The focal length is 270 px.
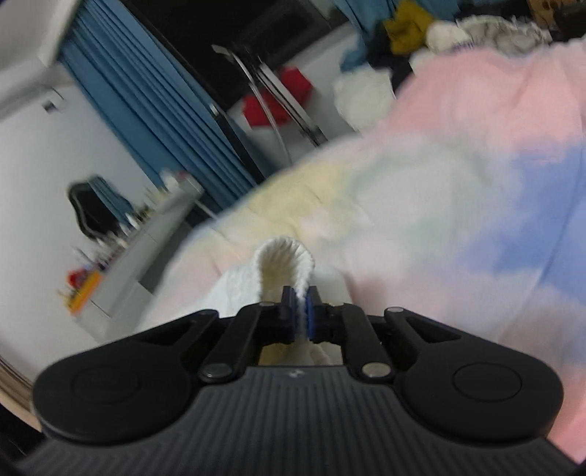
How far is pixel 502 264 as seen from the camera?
158mm

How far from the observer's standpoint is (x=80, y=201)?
1.585 meters

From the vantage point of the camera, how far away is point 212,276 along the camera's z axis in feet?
1.675

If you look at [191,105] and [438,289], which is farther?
[191,105]

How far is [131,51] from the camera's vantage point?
1481mm

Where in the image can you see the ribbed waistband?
(286, 253)

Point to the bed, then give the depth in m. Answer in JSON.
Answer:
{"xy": [476, 190], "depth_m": 0.213}

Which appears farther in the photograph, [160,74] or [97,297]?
[160,74]

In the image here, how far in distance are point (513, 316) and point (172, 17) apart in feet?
7.772

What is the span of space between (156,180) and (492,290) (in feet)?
8.541

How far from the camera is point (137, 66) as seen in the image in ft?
5.137

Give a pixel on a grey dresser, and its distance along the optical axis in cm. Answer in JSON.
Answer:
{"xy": [147, 256], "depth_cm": 149.4}

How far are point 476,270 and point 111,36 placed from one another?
2.645 metres

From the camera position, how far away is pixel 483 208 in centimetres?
19.8

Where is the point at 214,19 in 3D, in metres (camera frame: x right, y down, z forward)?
(-0.593, -1.486, 1.432)

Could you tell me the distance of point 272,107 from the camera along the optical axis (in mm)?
1443

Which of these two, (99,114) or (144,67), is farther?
(99,114)

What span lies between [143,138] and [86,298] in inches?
57.81

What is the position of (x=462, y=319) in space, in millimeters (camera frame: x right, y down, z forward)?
(114, 61, 160)

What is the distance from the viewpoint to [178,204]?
6.014ft
